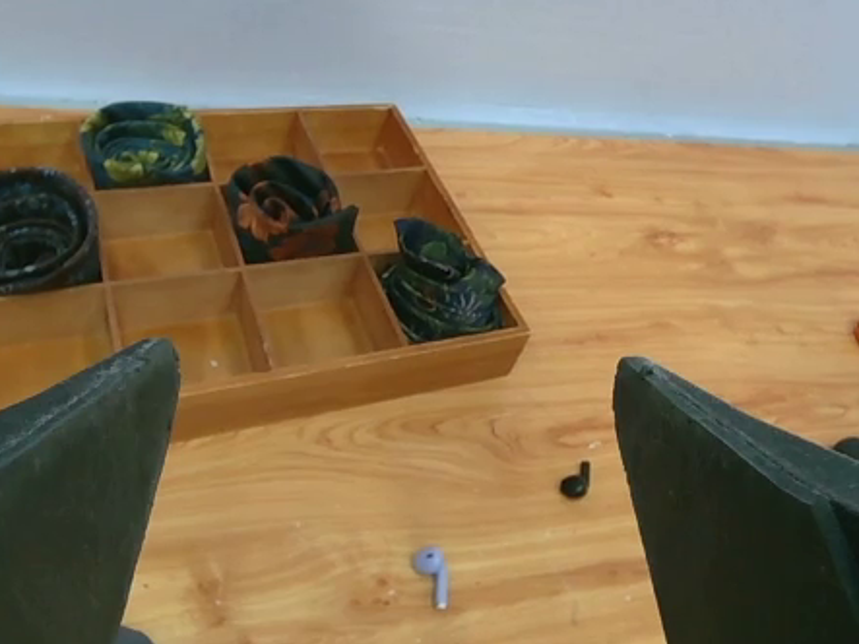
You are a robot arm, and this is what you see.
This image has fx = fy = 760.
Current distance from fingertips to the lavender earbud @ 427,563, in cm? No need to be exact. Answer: 31
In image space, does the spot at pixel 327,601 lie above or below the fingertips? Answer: below
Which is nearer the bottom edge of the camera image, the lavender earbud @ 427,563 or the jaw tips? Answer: the lavender earbud @ 427,563
